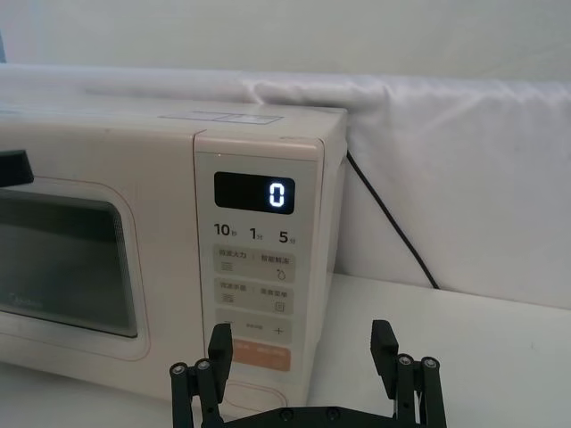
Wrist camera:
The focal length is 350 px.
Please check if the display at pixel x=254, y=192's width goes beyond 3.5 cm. no
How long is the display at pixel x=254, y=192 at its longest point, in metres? 0.052 m
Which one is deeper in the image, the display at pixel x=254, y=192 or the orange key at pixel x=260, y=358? the orange key
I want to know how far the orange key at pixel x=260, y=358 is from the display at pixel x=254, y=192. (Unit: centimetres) 13.2 cm
